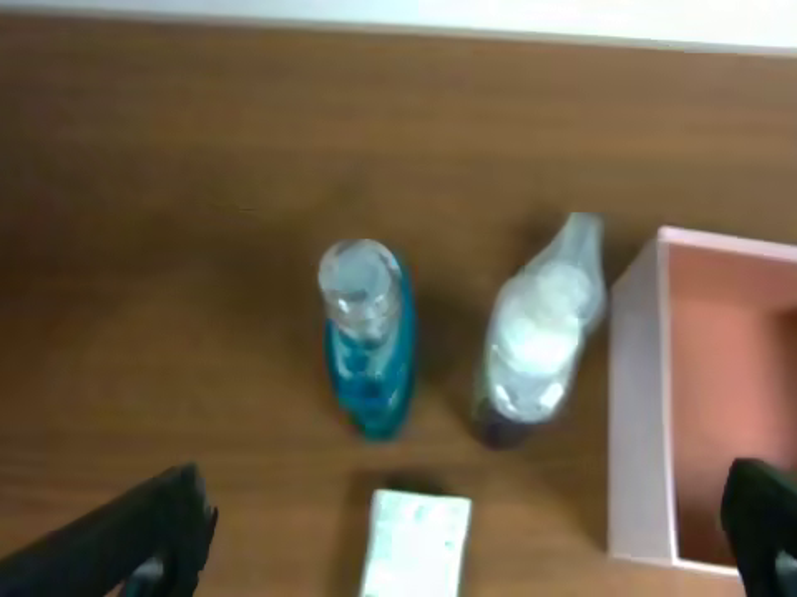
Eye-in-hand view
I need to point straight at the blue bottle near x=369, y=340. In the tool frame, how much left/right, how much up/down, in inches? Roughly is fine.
2 inches to the left, 2 inches down
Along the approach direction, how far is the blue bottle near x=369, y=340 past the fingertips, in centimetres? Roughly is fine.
13 centimetres
